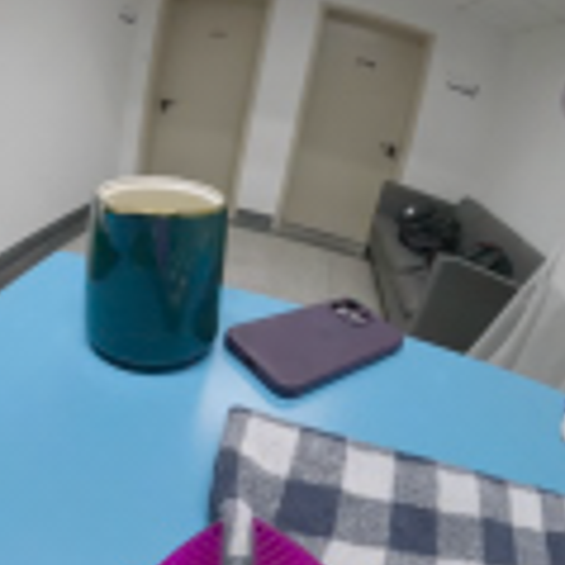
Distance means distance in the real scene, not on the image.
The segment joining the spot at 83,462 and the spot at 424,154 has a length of 369.1 cm.
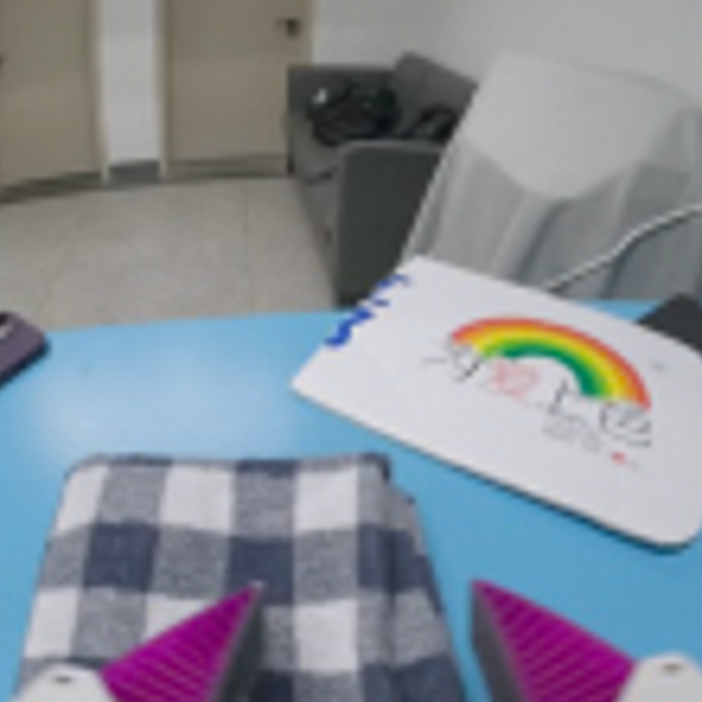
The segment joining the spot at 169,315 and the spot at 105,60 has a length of 205.9 cm.
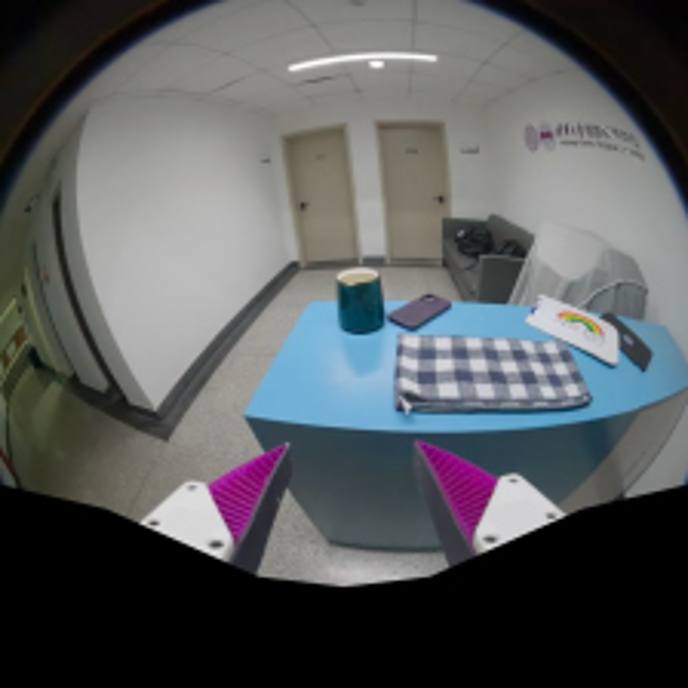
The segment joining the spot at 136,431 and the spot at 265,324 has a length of 167.7 cm.
